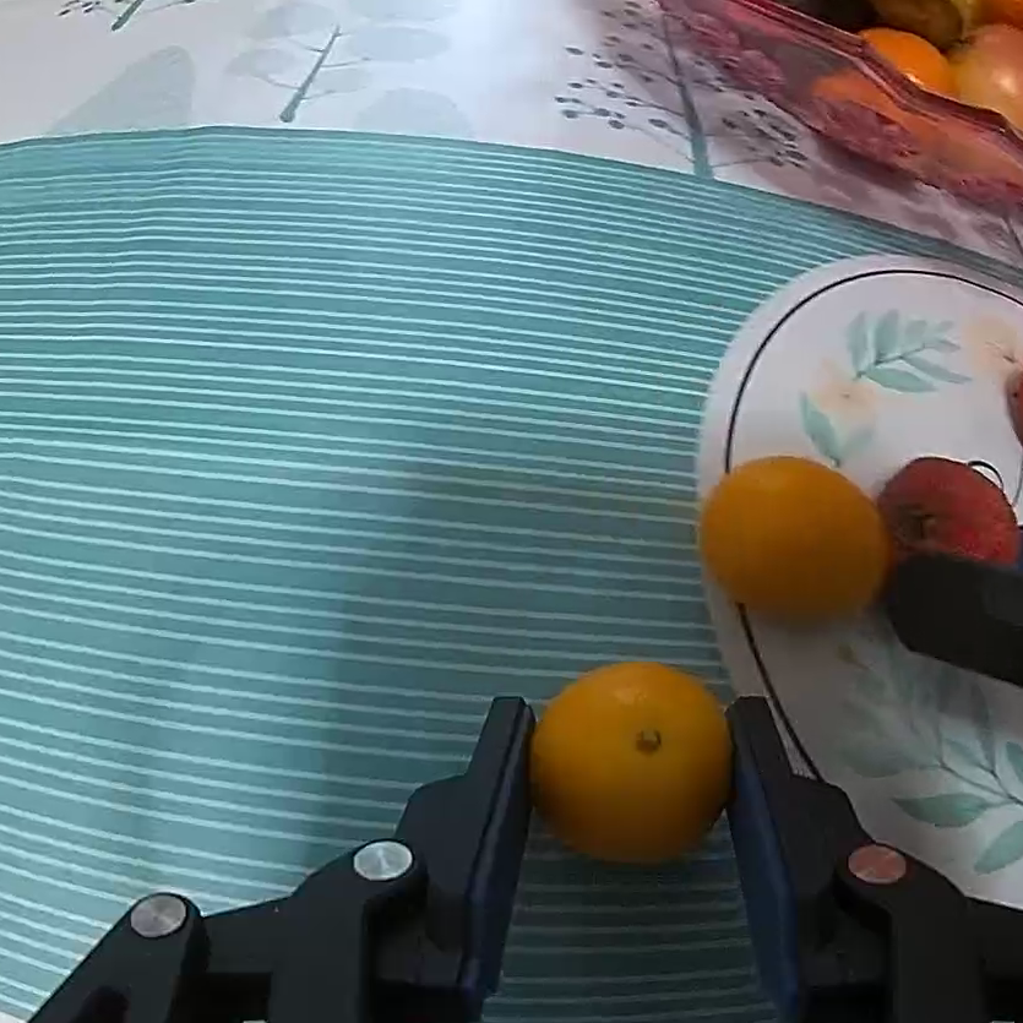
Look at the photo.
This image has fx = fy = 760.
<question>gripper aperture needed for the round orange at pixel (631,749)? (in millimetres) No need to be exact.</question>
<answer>~29 mm</answer>
